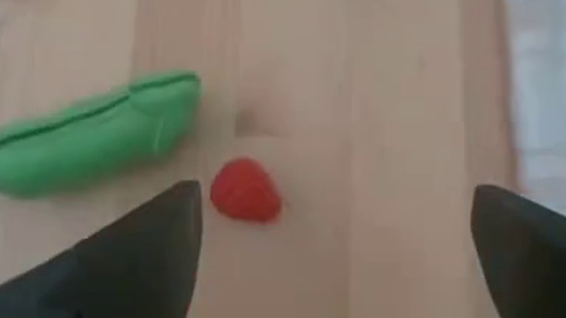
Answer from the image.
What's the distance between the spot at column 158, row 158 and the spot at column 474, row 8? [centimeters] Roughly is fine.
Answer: About 15 centimeters.
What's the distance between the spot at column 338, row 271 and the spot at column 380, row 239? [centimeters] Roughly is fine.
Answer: About 2 centimeters.
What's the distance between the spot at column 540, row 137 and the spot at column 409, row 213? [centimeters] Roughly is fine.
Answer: About 6 centimeters.
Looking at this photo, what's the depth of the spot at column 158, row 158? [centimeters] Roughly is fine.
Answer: About 22 centimeters.
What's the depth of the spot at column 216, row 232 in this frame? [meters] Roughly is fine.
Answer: About 0.22 meters.
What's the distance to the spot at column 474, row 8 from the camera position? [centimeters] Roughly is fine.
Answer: About 23 centimeters.
